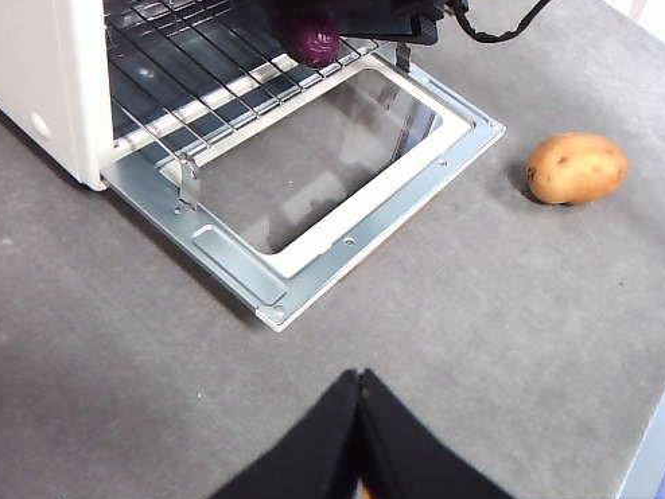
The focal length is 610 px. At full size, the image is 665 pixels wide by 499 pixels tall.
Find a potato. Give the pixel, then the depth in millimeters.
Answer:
[576, 167], 518 millimeters

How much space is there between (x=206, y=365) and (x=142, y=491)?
0.272 feet

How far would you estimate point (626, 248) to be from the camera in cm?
54.7

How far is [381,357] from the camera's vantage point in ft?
1.396

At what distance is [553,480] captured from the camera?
400 millimetres

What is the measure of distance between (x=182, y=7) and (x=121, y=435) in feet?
1.234

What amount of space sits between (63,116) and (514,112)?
432 millimetres

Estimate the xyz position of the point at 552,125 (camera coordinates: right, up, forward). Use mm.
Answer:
(227, 128, 627)

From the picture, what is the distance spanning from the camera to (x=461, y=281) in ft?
1.576

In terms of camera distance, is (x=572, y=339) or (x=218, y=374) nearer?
(x=218, y=374)

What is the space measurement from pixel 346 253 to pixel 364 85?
246mm

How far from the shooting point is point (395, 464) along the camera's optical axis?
0.087m

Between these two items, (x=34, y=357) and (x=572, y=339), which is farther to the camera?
(x=572, y=339)

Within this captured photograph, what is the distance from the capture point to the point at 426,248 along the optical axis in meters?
0.493

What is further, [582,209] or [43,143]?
[582,209]

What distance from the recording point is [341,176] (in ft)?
1.693

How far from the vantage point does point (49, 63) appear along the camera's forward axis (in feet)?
1.134

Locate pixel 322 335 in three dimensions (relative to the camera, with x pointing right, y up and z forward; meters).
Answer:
(-0.007, -0.060, 0.425)
